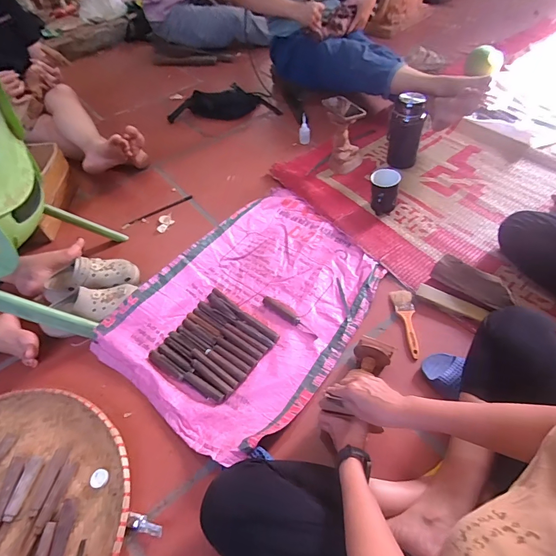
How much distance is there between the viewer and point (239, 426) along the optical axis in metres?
0.71

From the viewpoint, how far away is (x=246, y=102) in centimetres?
157.4

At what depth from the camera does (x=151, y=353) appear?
0.82 meters

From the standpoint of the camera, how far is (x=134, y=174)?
1316 mm

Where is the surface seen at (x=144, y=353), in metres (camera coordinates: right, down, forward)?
(-0.303, 0.172, 0.827)

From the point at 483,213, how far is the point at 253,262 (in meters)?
0.68

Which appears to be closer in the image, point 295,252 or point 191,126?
point 295,252

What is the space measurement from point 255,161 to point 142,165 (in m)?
0.40

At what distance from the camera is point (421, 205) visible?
106.7cm

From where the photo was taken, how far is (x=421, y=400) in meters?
0.53

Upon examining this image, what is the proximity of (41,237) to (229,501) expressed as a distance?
39.44 inches

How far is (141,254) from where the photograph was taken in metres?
1.09

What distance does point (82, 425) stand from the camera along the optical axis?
0.75 meters

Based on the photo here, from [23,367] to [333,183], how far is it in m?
0.98

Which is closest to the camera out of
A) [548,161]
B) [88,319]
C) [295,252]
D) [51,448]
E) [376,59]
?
[51,448]

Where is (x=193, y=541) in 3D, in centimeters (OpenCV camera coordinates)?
(-13.9, 43.8, 58.7)

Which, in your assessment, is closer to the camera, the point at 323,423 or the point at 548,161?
the point at 323,423

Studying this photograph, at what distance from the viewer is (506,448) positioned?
1.464 ft

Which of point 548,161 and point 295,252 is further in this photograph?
point 548,161

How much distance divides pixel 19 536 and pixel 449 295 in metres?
0.97

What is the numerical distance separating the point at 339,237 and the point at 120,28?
1958 mm

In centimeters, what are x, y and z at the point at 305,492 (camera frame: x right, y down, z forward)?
(4.1, 31.5, 51.6)

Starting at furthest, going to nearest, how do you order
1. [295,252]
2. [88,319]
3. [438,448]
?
[295,252] → [88,319] → [438,448]
